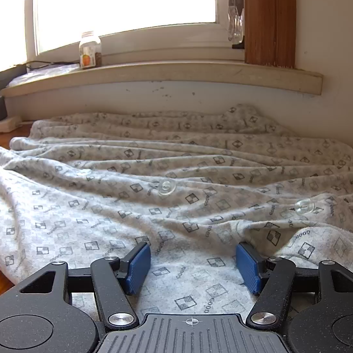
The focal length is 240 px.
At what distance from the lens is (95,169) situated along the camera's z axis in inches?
10.18

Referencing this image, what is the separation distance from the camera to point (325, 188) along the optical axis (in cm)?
20.8

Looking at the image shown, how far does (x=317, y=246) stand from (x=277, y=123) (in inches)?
9.26

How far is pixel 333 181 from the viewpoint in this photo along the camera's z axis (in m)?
0.211

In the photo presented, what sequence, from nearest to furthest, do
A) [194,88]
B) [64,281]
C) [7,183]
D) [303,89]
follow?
[64,281], [7,183], [303,89], [194,88]

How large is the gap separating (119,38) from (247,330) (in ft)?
1.879

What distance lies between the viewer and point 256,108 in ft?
1.048

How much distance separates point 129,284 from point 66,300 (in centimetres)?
3.1

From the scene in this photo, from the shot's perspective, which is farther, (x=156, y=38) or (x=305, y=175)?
(x=156, y=38)

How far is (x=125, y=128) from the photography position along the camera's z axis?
375 mm

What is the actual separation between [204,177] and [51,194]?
0.464 ft

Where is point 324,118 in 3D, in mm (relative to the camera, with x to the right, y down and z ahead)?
(197, -82, 278)

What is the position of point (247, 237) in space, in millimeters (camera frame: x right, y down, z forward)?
(42, 36, 135)

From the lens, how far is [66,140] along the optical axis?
1.173ft

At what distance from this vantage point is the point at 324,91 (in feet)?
0.863

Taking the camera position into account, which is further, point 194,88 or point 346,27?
point 194,88

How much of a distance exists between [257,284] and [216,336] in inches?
2.00

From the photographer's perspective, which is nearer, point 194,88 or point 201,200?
point 201,200

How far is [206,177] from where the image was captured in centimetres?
23.4

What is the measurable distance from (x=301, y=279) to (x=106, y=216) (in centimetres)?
13.0

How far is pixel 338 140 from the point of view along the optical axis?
281 millimetres

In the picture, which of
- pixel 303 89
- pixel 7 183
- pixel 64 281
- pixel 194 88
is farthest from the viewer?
pixel 194 88

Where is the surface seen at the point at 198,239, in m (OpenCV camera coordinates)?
(0.013, 0.037, 0.141)
